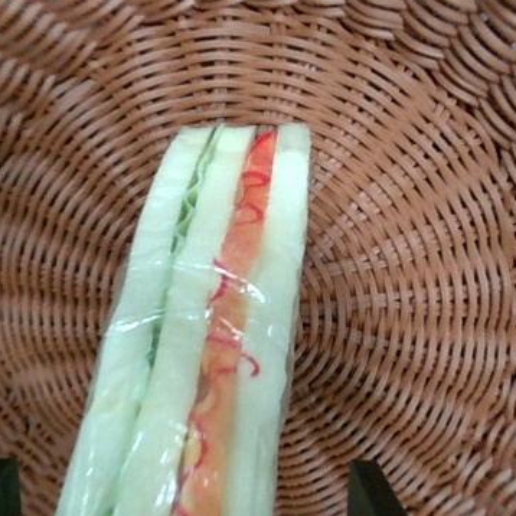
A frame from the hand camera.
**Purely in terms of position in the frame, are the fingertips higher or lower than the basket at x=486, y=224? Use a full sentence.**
The fingertips are lower in the frame.

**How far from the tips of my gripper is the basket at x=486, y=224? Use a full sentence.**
Measured from the fingertips, the basket at x=486, y=224 is 13.6 cm away.

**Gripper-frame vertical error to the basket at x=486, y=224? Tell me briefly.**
Move 6.8 cm up.

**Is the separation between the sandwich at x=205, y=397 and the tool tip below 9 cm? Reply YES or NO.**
YES.

